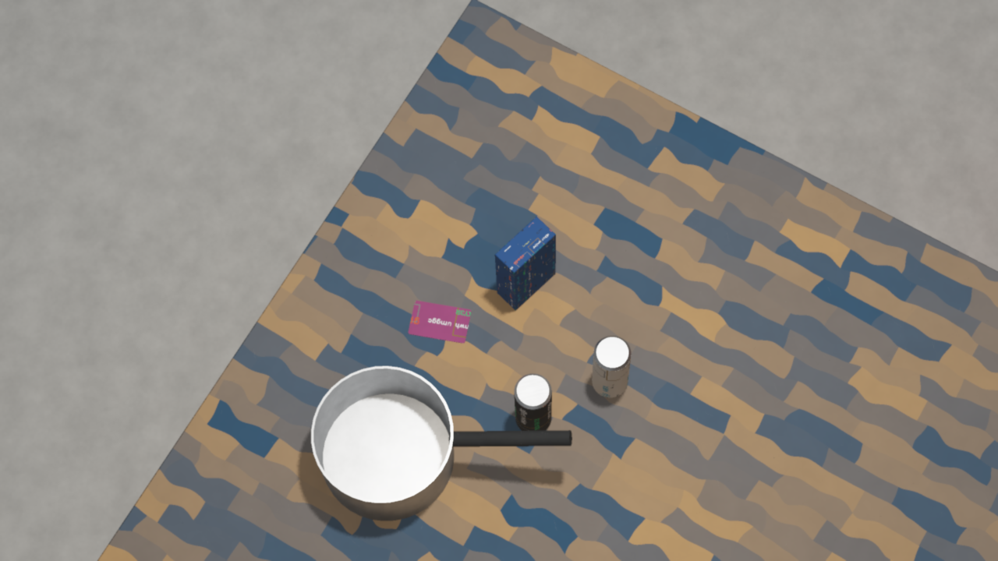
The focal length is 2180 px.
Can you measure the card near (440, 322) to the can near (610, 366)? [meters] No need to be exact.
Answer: 0.3 metres
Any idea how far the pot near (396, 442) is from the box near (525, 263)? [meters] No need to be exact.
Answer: 0.3 metres
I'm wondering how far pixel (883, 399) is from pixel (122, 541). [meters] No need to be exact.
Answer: 1.1 metres
